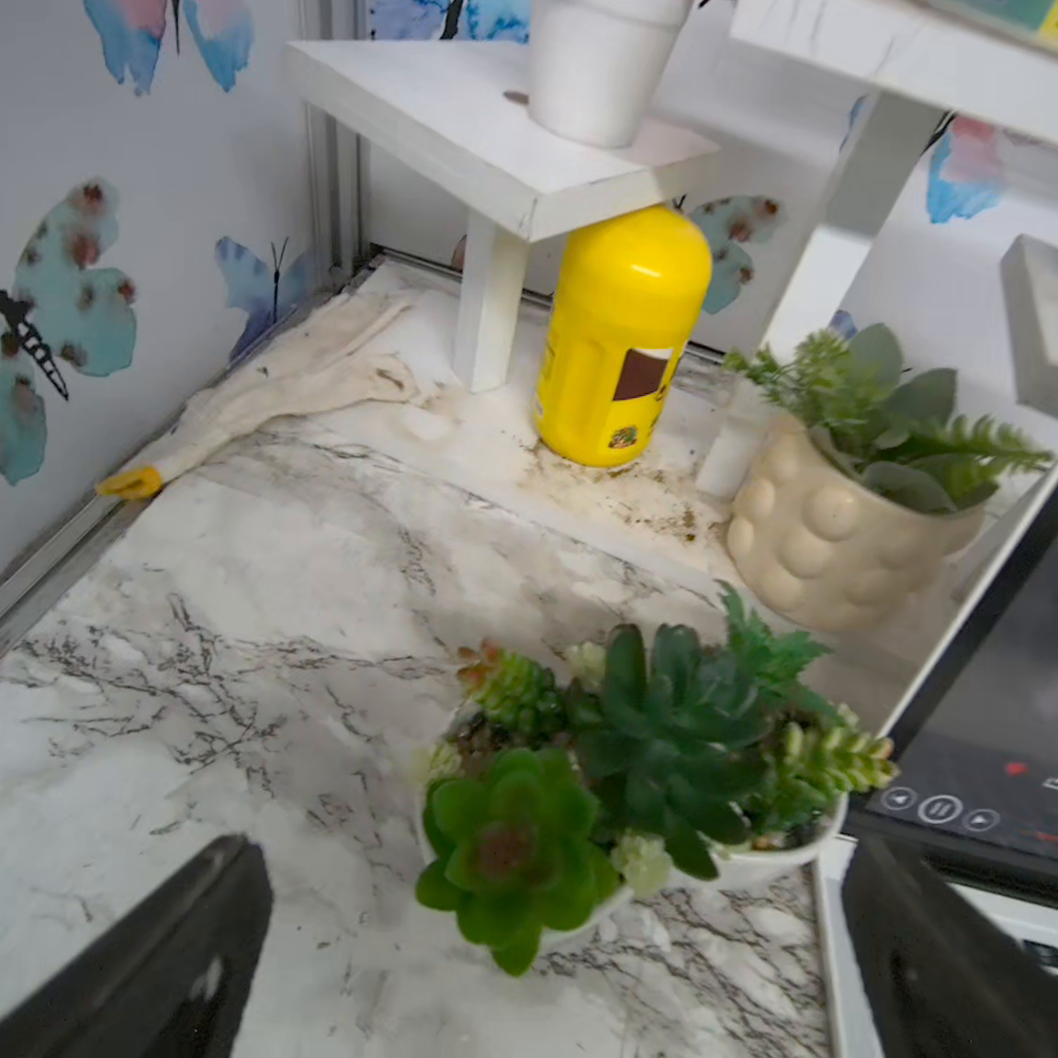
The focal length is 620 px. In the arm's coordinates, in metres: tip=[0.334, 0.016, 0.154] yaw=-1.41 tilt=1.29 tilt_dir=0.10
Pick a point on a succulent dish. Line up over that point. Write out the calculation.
Succulent dish: pixel (616, 766)
Where the gripper would land: (454, 1043)
Gap right in the image ≈ 0.036 m
Gap up in the image ≈ 0.055 m
Image right, in the arm's axes = (cos(yaw), sin(yaw)) = (cos(-1.41), sin(-1.41)) = (0.160, -0.987)
Image up, in the arm's axes = (-sin(yaw), cos(yaw)) = (0.987, 0.160)
Move = gap right × image right + gap up × image up = 0.036 × (0.160, -0.987) + 0.055 × (0.987, 0.160) = (0.060, -0.027) m
Goal = tip + move = (0.334, 0.016) + (0.060, -0.027) = (0.394, -0.011) m
Length of the move = √(0.060² + (-0.027)²) = 0.066 m
Lined up already (within 0.02 m)? 0.066 ≥ 0.02, so no
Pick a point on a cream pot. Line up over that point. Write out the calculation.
Cream pot: pixel (818, 536)
Where the gripper would land: (454, 1043)
Gap right in the image ≈ 0.134 m
Gap up in the image ≈ 0.160 m
Image right, in the arm's axes = (cos(yaw), sin(yaw)) = (cos(-1.41), sin(-1.41)) = (0.160, -0.987)
Image up, in the arm's axes = (-sin(yaw), cos(yaw)) = (0.987, 0.160)
Move = gap right × image right + gap up × image up = 0.134 × (0.160, -0.987) + 0.160 × (0.987, 0.160) = (0.179, -0.107) m
Goal = tip + move = (0.334, 0.016) + (0.179, -0.107) = (0.513, -0.091) m
Length of the move = √(0.179² + (-0.107)²) = 0.209 m
Lined up already (within 0.02 m)? 0.209 ≥ 0.02, so no
